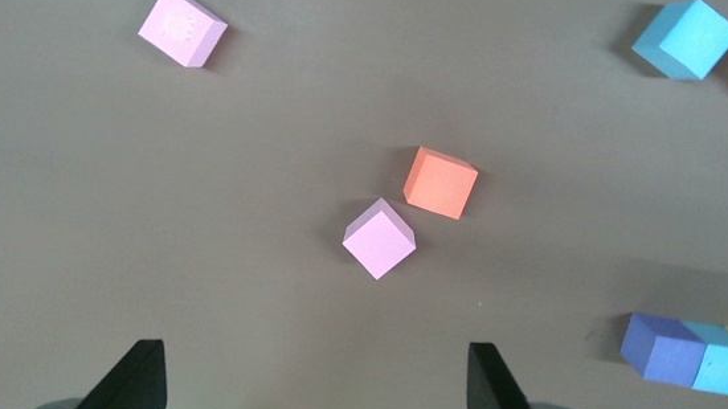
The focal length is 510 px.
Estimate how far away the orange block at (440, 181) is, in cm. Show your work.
True span ≈ 6.4 cm
Endpoints: (430, 209), (450, 156)
Span in the image = √((450 - 430)² + (209 - 156)²) = 57 px
Distance = focal length · true span / span in the image = 510 · 6.4 / 57 = 57.3 cm
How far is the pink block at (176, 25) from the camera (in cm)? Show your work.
True span ≈ 7.6 cm
Endpoints: (152, 9), (212, 49)
Span in the image = √((212 - 152)² + (49 - 9)²) = 72 px
Distance = focal length · true span / span in the image = 510 · 7.6 / 72 = 53.8 cm
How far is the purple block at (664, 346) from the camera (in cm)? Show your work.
True span ≈ 8.2 cm
Endpoints: (653, 380), (673, 319)
Span in the image = √((673 - 653)² + (380 - 319)²) = 64 px
Distance = focal length · true span / span in the image = 510 · 8.2 / 64 = 65.3 cm
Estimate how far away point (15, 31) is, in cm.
61.6
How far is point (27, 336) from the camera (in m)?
0.703
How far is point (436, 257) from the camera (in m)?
0.657
